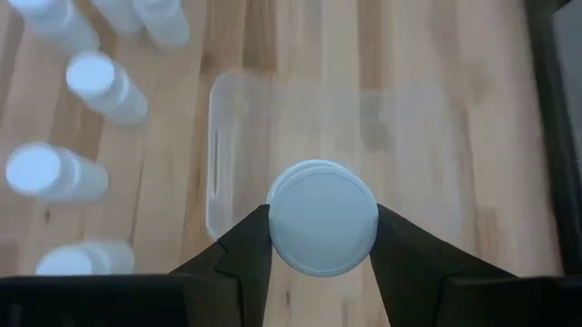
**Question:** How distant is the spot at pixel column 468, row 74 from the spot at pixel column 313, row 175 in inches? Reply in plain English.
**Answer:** approx 13.7in

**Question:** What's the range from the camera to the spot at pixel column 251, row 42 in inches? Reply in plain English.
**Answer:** The spot at pixel column 251, row 42 sits about 12.9in away.

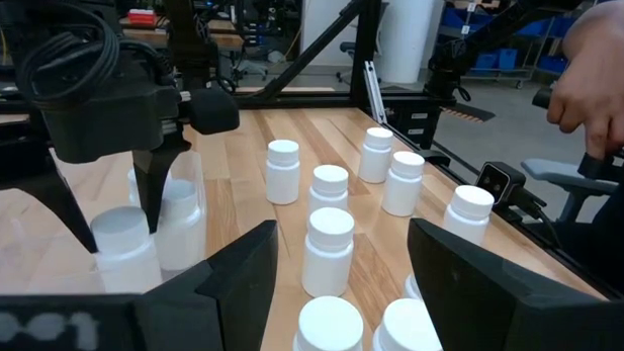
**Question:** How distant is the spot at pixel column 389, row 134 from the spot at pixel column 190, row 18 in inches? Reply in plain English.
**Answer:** approx 14.9in

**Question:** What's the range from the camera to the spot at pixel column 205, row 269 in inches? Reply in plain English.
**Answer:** The spot at pixel column 205, row 269 sits about 2.8in away.

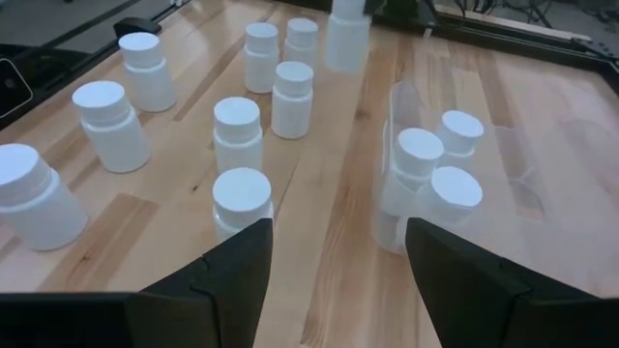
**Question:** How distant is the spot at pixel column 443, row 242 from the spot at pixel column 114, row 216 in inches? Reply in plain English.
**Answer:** approx 9.9in

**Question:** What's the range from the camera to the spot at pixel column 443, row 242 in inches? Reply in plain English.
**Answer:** The spot at pixel column 443, row 242 sits about 3.3in away.

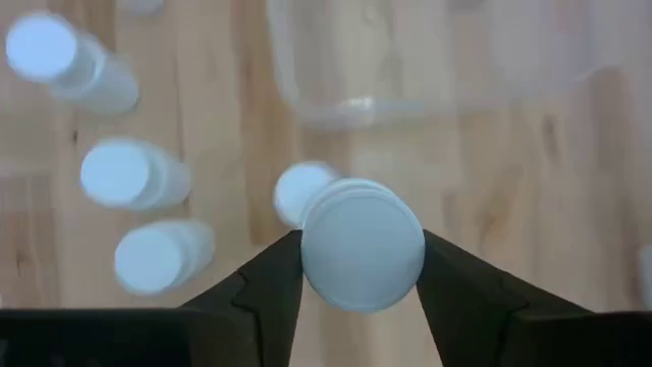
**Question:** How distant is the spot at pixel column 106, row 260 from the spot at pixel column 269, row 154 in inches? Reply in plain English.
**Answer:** approx 5.6in

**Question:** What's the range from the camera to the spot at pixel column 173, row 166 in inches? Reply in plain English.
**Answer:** The spot at pixel column 173, row 166 sits about 8.5in away.

